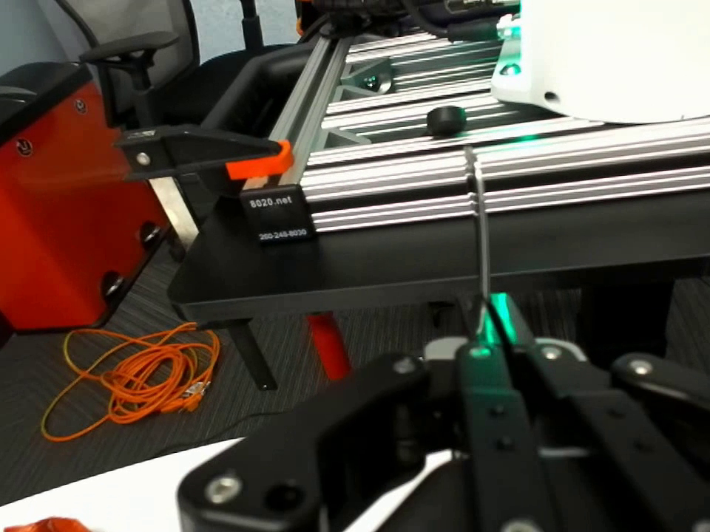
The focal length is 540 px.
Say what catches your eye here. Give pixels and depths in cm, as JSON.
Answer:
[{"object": "black end cap", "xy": [278, 215], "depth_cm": 33.0}]

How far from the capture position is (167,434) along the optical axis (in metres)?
1.379

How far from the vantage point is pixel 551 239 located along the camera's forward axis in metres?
0.288

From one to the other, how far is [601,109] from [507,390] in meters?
0.246

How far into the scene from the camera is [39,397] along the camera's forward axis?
1.592 meters

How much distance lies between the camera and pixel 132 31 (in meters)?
1.532

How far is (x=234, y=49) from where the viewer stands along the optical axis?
223.0 cm

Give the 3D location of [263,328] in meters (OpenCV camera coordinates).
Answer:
(-0.266, 0.183, 1.603)

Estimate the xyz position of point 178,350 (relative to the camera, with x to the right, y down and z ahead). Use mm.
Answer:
(-506, 244, 1591)

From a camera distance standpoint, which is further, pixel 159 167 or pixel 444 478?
pixel 159 167

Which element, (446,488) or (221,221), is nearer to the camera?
(446,488)

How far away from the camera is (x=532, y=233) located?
296 millimetres

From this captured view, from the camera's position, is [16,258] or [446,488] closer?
[446,488]

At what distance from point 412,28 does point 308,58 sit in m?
0.104

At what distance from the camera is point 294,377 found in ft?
4.686

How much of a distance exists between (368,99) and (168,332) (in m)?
1.441

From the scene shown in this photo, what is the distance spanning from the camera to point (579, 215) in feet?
0.983
